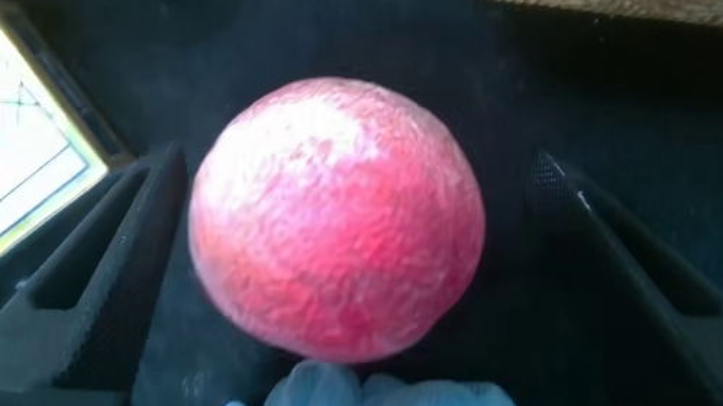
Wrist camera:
The point at (183, 118) or the point at (344, 286): which one is nearer the camera? Return JSON. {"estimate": "point at (344, 286)"}
The point at (644, 289) or the point at (616, 31): which one is nearer the camera? Return JSON. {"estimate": "point at (644, 289)"}
The point at (360, 12) or the point at (225, 354): which one is nearer the camera? Return JSON. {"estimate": "point at (360, 12)"}
How far from the camera would you say the point at (254, 170) is in inches? Return JSON. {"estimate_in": 3.5}
dist the point at (254, 170) to the point at (225, 354) in inches? Return JSON. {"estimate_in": 3.9}
Please compute the straight-line distance between the point at (183, 118) and the point at (344, 286). Give it in inches. Return JSON. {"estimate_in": 3.4}
